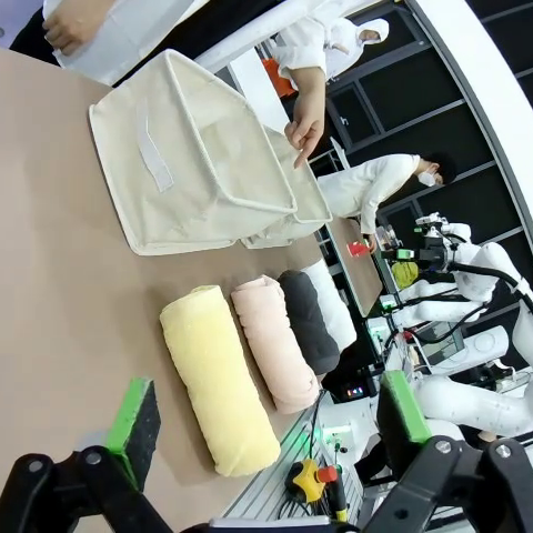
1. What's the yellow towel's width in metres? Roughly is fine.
0.07
